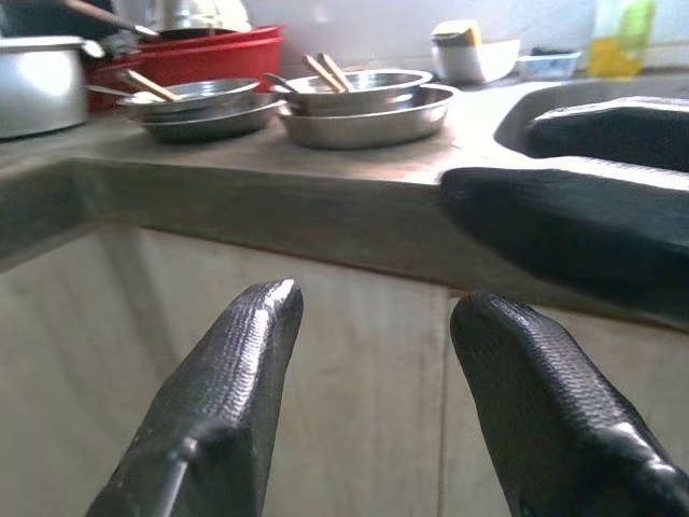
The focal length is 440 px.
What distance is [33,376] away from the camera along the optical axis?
0.48 metres

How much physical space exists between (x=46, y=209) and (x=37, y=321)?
0.12 meters

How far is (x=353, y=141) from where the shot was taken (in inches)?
15.16

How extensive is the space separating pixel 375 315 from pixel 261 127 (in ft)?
0.84

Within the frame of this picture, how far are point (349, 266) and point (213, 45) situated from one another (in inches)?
19.81

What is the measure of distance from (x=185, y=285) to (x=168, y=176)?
0.541 feet

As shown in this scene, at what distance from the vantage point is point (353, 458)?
0.54 meters

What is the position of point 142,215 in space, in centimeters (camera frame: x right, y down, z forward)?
(-21.9, -4.2, 46.8)

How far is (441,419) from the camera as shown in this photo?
1.412 feet

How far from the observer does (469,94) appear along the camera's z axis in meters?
0.59

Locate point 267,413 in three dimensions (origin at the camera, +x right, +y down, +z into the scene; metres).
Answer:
(-0.012, 0.024, 0.068)

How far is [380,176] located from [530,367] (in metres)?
0.27

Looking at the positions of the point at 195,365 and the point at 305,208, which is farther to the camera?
the point at 305,208

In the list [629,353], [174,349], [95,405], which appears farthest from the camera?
[174,349]

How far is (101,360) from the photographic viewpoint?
0.55 meters

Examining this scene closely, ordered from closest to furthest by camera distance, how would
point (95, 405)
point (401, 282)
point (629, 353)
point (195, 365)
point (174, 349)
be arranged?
point (195, 365)
point (629, 353)
point (401, 282)
point (95, 405)
point (174, 349)

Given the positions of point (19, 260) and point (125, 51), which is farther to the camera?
point (125, 51)

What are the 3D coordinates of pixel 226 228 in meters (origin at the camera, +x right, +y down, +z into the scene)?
(-0.114, -0.025, 0.413)

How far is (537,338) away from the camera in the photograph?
2.85 inches

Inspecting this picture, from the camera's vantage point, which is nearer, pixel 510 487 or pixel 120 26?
pixel 510 487

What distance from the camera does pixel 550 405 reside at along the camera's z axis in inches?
2.46

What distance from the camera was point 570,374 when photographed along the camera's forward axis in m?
0.07

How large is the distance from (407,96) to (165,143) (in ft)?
0.91
